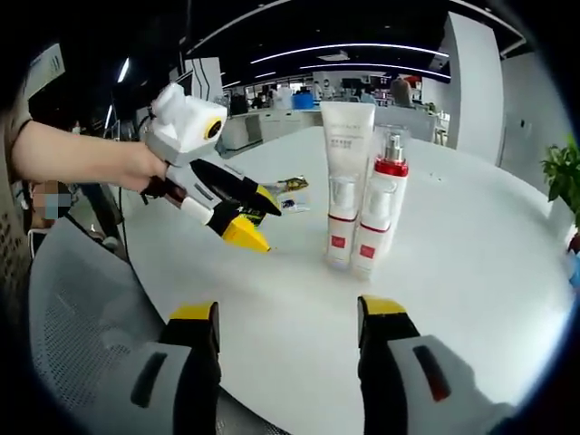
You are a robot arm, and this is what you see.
The range from the camera to pixel (x=168, y=167) is 16.3 centimetres.
Along the camera's viewing axis, pixel (x=309, y=308) is 18.8 centimetres out.
The segment joining pixel (x=156, y=321) and pixel (x=286, y=197) has a length of 32.2 centimetres.
The nearer to the camera, of pixel (x=286, y=197) and pixel (x=139, y=283), is pixel (x=139, y=283).
The camera depth at pixel (x=323, y=88) is 423.7 centimetres.
Pixel (x=417, y=90) is more remote from the camera than pixel (x=156, y=321) by 300.9 centimetres.
The segment joining pixel (x=323, y=88) and pixel (x=139, y=283) has a length of 549.8 centimetres.
The direct distance between pixel (x=168, y=167) and pixel (x=309, y=308) works out to 21.0 centimetres.
